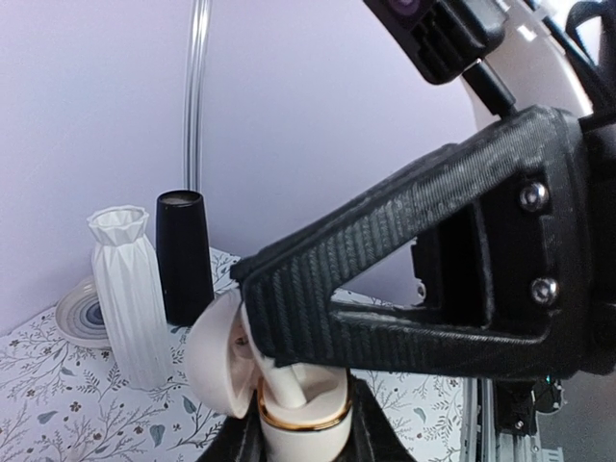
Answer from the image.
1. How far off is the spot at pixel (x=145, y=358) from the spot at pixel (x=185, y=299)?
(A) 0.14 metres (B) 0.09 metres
A
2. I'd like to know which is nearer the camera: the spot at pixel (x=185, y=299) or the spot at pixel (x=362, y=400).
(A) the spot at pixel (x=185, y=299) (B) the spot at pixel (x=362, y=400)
B
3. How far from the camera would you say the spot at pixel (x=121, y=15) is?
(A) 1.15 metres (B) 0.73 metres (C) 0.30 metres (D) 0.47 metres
D
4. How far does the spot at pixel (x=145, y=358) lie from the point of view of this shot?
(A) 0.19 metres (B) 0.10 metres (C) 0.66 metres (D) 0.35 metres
D
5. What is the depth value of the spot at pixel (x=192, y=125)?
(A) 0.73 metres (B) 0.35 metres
A
